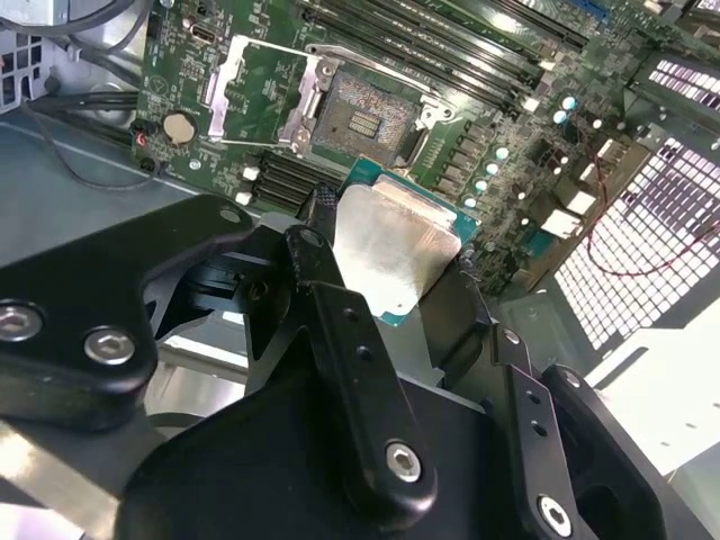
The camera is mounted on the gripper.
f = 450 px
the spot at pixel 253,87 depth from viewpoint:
285 millimeters
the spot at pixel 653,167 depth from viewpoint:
264 millimeters
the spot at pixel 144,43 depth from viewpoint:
272 millimeters
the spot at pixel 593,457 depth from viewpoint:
96 millimeters
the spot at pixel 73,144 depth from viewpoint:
306 millimeters
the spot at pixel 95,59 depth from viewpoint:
290 millimeters
